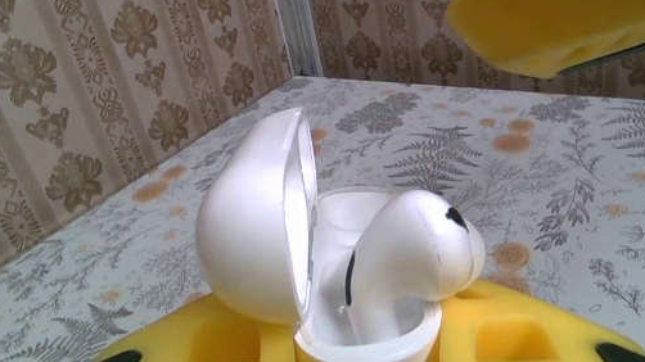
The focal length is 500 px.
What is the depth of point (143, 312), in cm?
39.9
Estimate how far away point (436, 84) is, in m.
0.80
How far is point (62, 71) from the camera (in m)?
0.56
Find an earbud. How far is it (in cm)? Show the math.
Pixel: (419, 249)
Edge pixels: (371, 223), (428, 301)
Apparent size = √((428 - 371)² + (301 - 223)²) = 97 px
Physical size ≈ 1.5 cm
Distance from the camera = focal length × physical size / apparent size = 500 × 1.5 / 97 = 7.7 cm
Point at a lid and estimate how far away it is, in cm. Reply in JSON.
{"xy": [253, 226], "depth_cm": 6.9}
